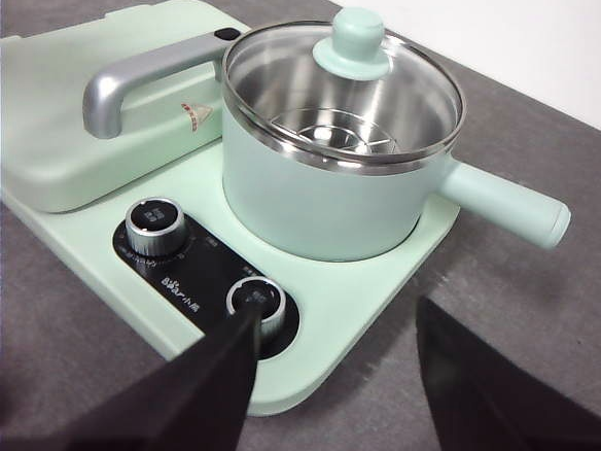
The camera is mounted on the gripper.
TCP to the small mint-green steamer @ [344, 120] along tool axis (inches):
10
